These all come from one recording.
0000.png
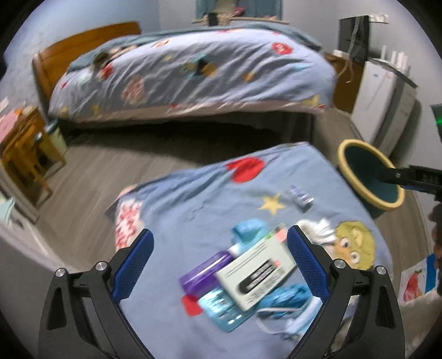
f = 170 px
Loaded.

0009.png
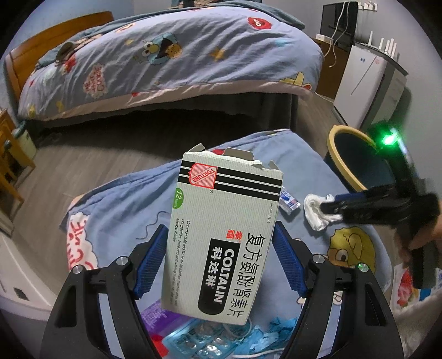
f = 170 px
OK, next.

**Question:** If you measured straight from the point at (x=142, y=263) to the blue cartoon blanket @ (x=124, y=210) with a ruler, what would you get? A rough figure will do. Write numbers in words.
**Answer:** Nineteen centimetres.

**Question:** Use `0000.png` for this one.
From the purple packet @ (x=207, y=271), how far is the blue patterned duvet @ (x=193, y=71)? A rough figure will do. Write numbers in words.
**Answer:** Sixty-five centimetres.

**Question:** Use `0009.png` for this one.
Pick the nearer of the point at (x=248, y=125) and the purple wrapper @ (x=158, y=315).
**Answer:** The purple wrapper @ (x=158, y=315).

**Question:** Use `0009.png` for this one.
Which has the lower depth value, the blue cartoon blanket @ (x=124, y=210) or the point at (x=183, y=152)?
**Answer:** The blue cartoon blanket @ (x=124, y=210).

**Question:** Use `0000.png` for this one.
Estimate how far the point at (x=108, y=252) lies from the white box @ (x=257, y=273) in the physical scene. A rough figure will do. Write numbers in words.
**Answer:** Fifty-five centimetres.

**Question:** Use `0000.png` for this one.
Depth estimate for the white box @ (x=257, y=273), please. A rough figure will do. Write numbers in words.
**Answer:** Twenty-one centimetres.

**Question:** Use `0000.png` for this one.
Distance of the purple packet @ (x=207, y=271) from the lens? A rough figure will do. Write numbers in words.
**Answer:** Twenty-two centimetres.

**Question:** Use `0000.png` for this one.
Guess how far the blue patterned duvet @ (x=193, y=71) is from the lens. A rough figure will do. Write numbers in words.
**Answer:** Fifty-four centimetres.

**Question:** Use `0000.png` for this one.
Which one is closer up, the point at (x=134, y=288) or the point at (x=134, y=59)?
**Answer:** The point at (x=134, y=288).

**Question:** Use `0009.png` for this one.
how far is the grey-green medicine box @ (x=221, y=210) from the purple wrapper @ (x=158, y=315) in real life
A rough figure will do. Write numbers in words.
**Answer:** Fifteen centimetres.

